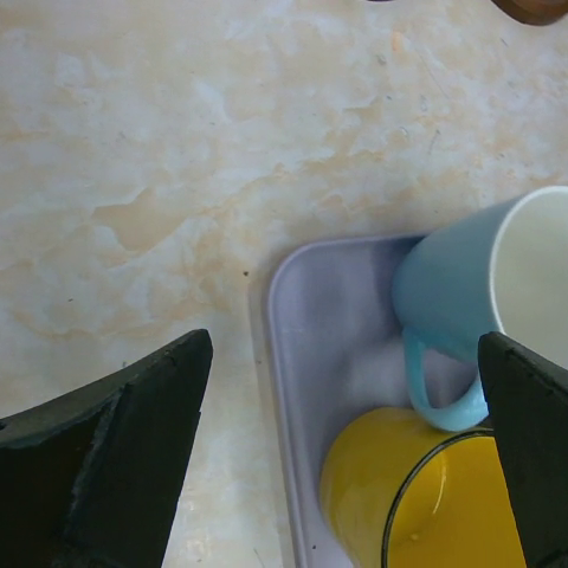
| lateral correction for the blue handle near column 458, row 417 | Right |
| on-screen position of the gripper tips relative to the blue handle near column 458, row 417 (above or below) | Above |
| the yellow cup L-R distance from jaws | 0.053 m right |
